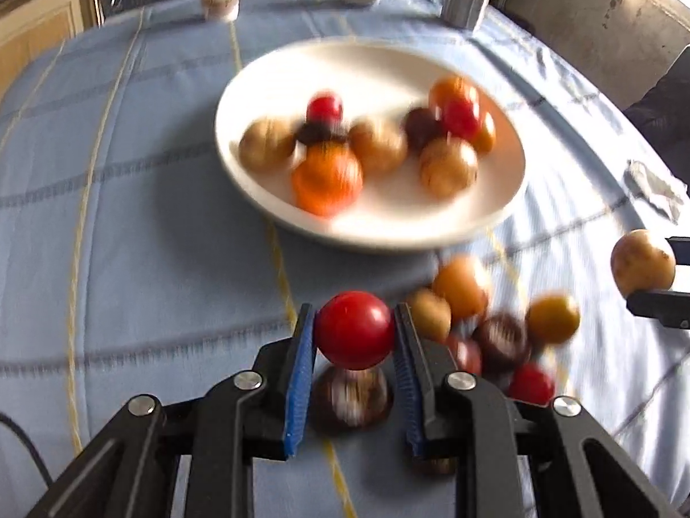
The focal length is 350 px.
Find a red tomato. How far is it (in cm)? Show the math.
Pixel: (356, 327)
Opposite edges: (328, 302), (382, 359)
Apparent span = √((382 - 328)² + (359 - 302)²) = 79 px
Real span ≈ 2.6 cm
Depth = focal length · real span / apparent span = 350 · 2.6 / 79 = 11.5 cm
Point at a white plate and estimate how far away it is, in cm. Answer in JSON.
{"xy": [394, 214], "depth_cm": 24.4}
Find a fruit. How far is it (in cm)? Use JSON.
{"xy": [644, 260], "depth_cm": 14.1}
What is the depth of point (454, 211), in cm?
25.0
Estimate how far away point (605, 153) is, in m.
0.344
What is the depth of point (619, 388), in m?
0.183
